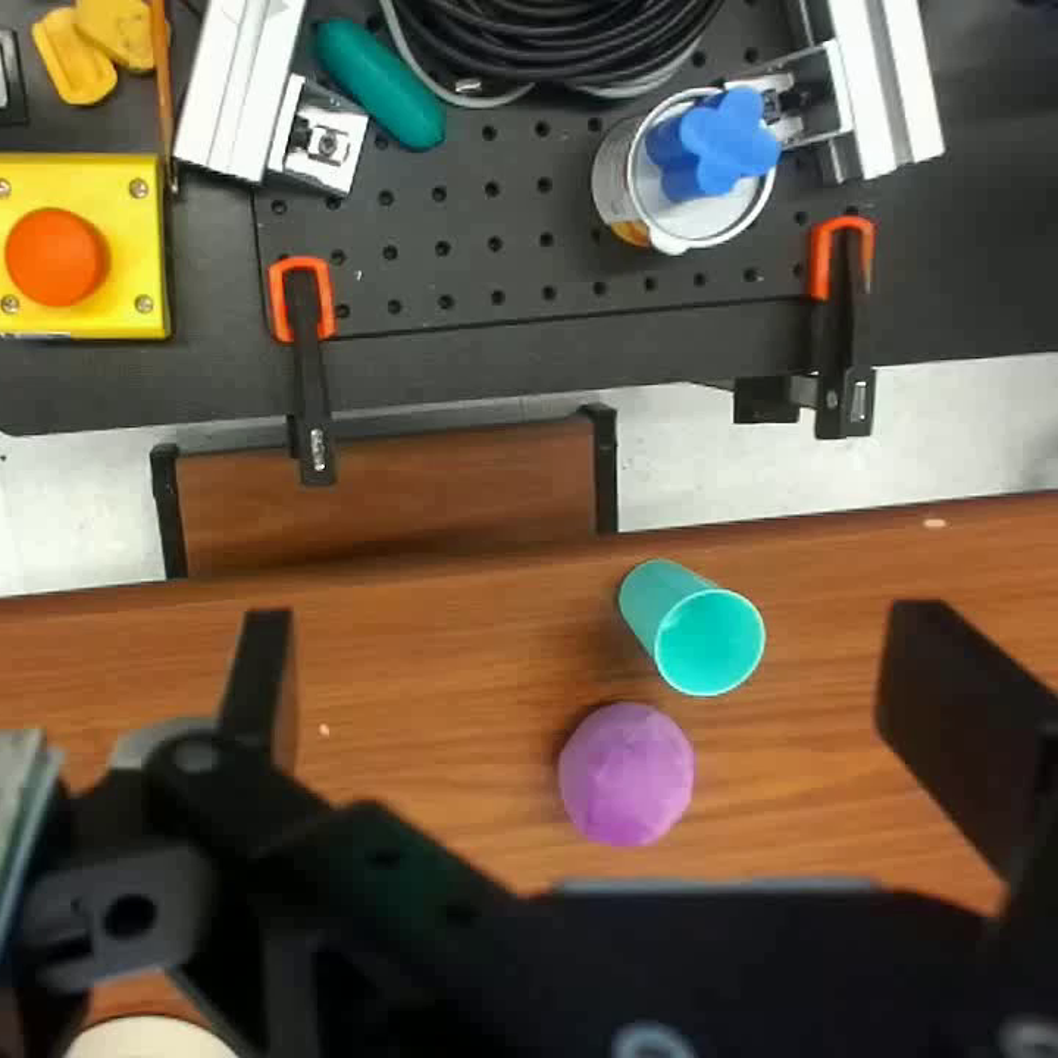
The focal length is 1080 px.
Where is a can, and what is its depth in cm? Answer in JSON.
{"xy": [686, 207], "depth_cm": 46.9}
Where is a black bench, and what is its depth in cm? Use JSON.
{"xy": [488, 369], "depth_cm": 54.9}
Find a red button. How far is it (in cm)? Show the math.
Position in the image: (77, 243)
Endpoints: (20, 292), (89, 223)
Apparent span = √((89 − 20)² + (292 − 223)²) = 98 px
Real span ≈ 3.8 cm
Depth = focal length × real span / apparent span = 1080 × 3.8 / 98 = 41.9 cm
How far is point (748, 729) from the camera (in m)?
0.572
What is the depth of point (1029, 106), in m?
0.532
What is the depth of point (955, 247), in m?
0.547
